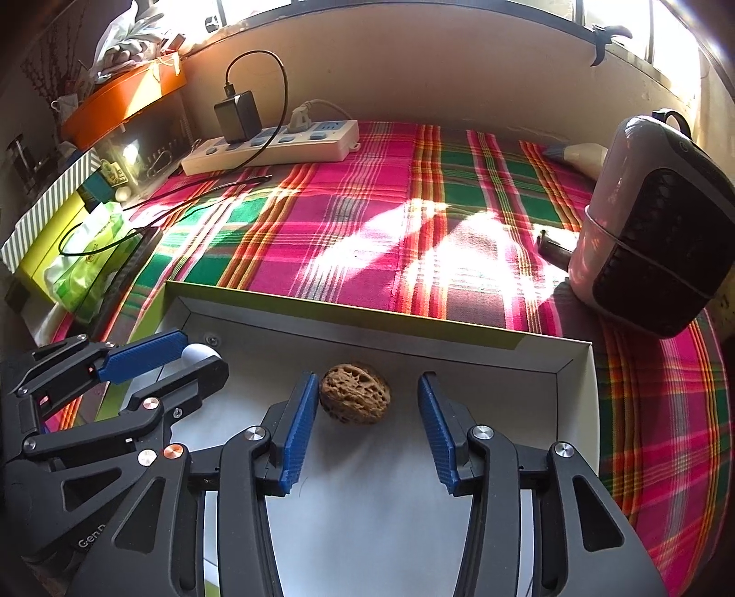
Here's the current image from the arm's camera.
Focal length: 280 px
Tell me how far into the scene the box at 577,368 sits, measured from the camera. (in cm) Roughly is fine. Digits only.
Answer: 11
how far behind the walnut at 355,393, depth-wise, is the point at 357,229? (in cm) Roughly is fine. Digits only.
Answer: 9
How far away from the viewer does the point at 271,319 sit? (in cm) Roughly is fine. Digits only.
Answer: 15
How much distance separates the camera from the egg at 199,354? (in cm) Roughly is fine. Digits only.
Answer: 13
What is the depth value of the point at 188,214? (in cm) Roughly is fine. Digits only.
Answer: 25
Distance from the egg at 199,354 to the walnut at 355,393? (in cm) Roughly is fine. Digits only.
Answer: 9
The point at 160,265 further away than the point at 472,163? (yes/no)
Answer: no
